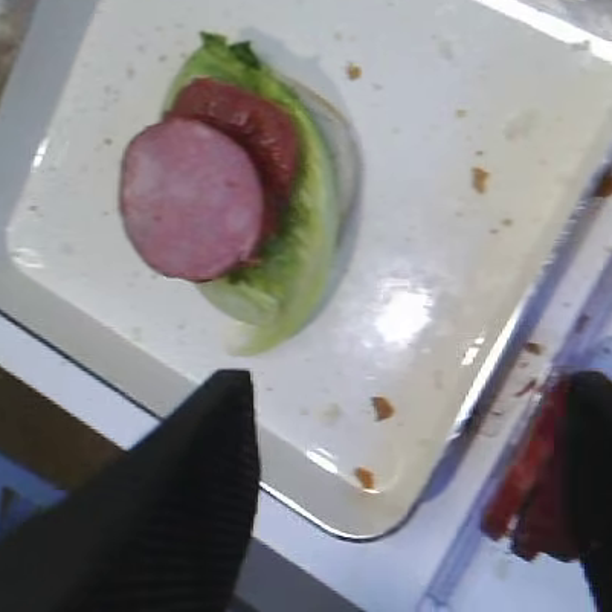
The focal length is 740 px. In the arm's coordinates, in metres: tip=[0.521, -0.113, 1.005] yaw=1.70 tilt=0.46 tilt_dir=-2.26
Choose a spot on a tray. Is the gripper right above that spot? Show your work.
Tray: at (490, 84)
Where the gripper would land: (556, 285)
Offset right in the picture ≈ -0.028 m
Offset up in the picture ≈ 0.080 m
Picture right, in the arm's axes = (cos(yaw), sin(yaw)) = (cos(1.70), sin(1.70)) = (-0.129, 0.992)
Picture up, in the arm's axes = (-sin(yaw), cos(yaw)) = (-0.992, -0.129)
Move = offset right * picture right + offset up * picture up = -0.028 * (-0.129, 0.992) + 0.080 * (-0.992, -0.129) = (-0.076, -0.038) m
New position = tip + move = (0.521, -0.113) + (-0.076, -0.038) = (0.445, -0.151) m
Distance to move = sqrt((-0.076)^2 + (-0.038)^2) = 0.085 m
Lined up (within 0.02 m)? 0.085 >= 0.02, so no
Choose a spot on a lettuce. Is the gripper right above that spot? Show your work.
Lettuce: at (273, 295)
Where the gripper would land: (556, 285)
Offset right in the picture ≈ -0.113 m
Offset up in the picture ≈ -0.007 m
Picture right, in the arm's axes = (cos(yaw), sin(yaw)) = (cos(1.70), sin(1.70)) = (-0.129, 0.992)
Picture up, in the arm's axes = (-sin(yaw), cos(yaw)) = (-0.992, -0.129)
Move = offset right * picture right + offset up * picture up = -0.113 * (-0.129, 0.992) + (-0.007) * (-0.992, -0.129) = (0.022, -0.111) m
New position = tip + move = (0.521, -0.113) + (0.022, -0.111) = (0.543, -0.224) m
Distance to move = sqrt(0.022^2 + (-0.111)^2) = 0.113 m
Lined up (within 0.02 m)? 0.113 >= 0.02, so no
